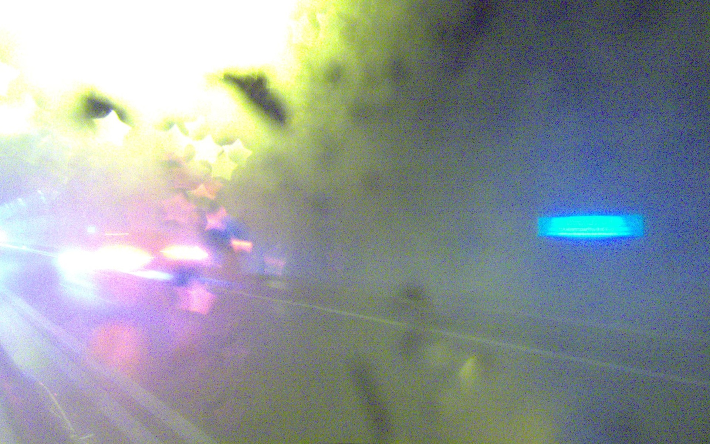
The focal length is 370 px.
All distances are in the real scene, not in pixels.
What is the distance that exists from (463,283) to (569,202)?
82.0 inches

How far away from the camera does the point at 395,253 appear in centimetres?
762

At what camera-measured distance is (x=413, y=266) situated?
7.28 m

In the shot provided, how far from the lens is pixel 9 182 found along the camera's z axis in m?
26.0

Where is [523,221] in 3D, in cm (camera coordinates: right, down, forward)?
(283, 0, 601)

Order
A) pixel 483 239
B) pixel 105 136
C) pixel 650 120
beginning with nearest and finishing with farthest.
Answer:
pixel 650 120 → pixel 483 239 → pixel 105 136

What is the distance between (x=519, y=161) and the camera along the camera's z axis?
6000 mm

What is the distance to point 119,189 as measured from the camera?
18.2 m

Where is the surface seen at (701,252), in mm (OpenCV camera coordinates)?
(4372, 383, 4580)

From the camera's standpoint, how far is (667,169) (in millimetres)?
4827

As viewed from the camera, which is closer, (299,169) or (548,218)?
(548,218)

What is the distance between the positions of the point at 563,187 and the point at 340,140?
465 centimetres

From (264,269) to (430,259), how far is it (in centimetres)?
332

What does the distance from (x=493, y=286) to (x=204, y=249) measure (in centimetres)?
455

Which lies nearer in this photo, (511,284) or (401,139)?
(511,284)

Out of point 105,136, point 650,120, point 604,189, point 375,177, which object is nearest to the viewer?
point 650,120

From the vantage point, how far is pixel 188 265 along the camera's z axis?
16.5ft

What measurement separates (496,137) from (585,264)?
239cm

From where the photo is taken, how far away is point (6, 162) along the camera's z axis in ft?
61.3

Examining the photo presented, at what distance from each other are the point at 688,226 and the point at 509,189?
2.28 meters

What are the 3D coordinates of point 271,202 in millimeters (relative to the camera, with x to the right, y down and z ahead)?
(-2214, -505, 10416)

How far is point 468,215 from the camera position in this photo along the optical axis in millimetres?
6577

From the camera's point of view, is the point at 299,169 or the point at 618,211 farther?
the point at 299,169
